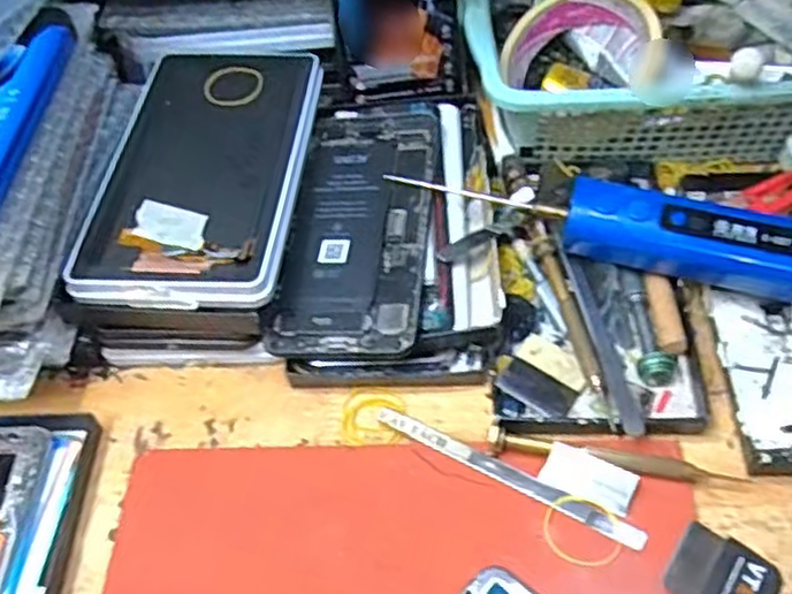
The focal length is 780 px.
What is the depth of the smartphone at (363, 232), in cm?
42.3
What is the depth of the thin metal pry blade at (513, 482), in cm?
35.0
